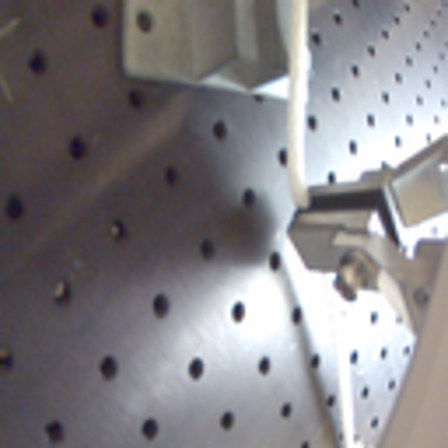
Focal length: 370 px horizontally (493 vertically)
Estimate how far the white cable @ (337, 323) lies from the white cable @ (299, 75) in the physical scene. 9.9 cm
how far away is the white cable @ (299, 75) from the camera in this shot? 12.0 cm
